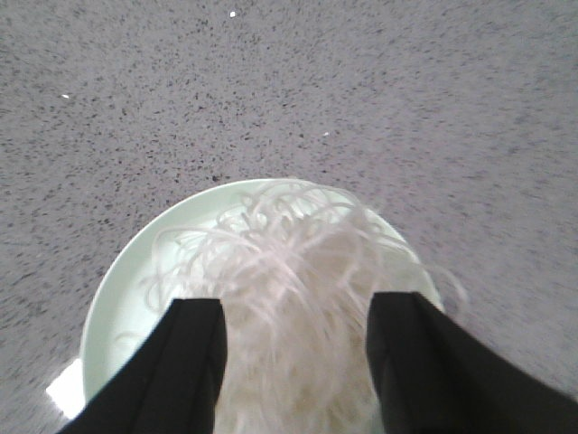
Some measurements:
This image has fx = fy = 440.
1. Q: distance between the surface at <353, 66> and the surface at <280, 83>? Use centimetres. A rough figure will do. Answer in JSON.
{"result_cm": 6}
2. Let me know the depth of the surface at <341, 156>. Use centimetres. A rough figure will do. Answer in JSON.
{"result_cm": 29}
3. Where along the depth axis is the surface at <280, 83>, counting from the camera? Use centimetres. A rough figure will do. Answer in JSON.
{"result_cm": 32}
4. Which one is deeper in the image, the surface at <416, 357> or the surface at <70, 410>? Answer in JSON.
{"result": "surface at <70, 410>"}
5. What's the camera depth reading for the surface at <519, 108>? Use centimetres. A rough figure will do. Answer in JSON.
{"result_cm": 32}
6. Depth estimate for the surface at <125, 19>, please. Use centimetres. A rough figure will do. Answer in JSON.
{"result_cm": 34}
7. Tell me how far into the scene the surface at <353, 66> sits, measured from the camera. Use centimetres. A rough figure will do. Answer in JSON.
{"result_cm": 33}
